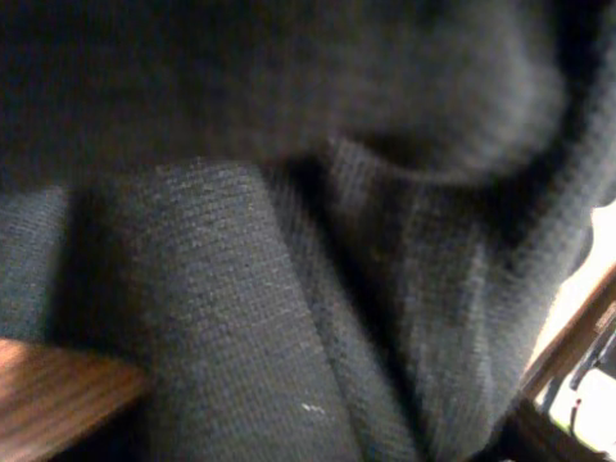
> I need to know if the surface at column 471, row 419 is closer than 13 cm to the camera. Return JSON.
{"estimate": true}
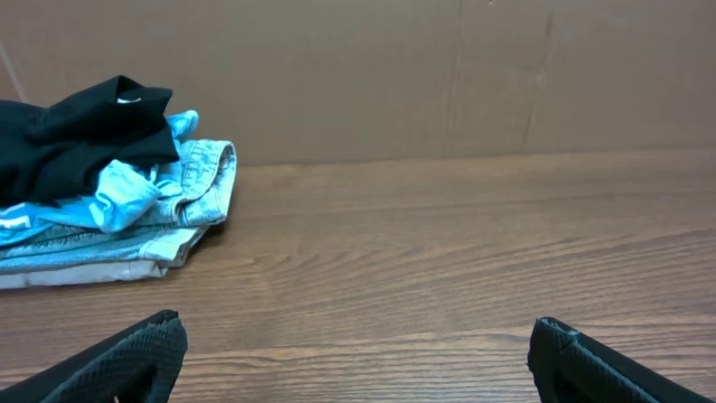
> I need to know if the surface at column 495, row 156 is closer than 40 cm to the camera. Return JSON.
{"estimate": false}
